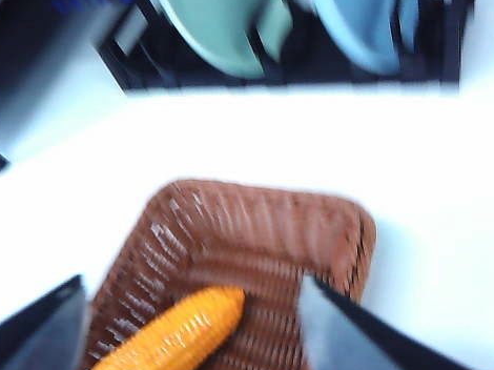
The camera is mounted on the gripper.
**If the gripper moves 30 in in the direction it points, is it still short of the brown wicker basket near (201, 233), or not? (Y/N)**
N

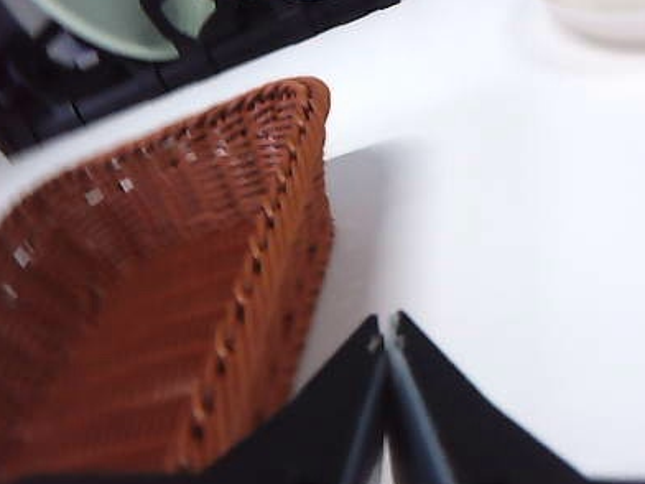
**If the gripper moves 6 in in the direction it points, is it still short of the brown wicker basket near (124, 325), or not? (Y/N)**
Y

